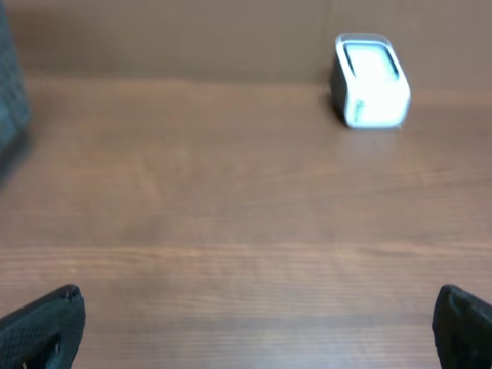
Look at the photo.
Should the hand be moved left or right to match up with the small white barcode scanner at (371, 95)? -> Right
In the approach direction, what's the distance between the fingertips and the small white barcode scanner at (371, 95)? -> Roughly 38.6 centimetres
